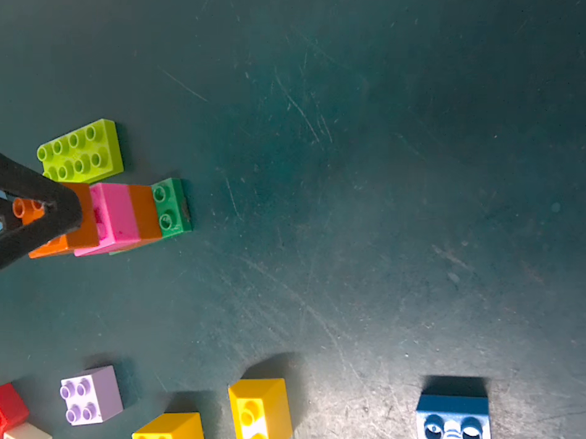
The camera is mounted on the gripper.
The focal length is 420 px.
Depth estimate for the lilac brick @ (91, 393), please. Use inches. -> I'd estimate 11.2 in.
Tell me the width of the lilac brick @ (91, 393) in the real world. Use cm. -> Probably around 3.7 cm.
